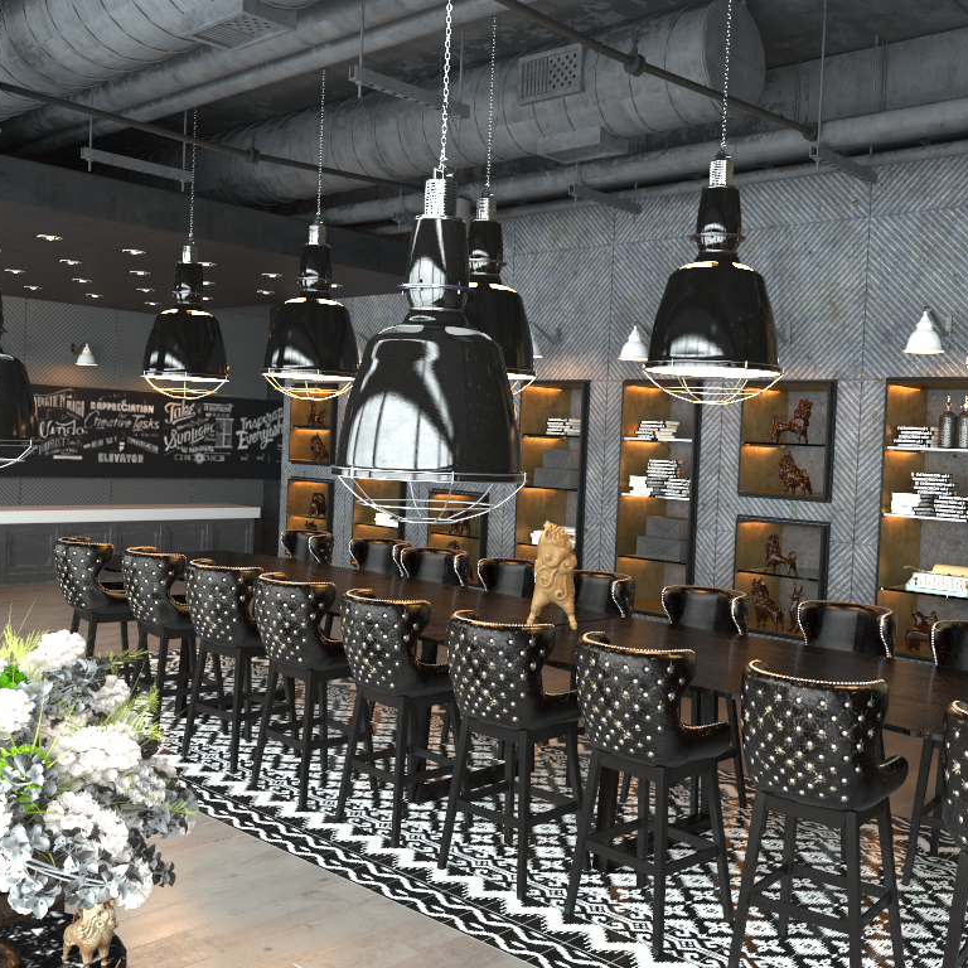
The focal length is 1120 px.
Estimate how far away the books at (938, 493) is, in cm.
740.4
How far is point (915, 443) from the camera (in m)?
7.467
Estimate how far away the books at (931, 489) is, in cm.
736.7
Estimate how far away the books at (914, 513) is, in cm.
747.8
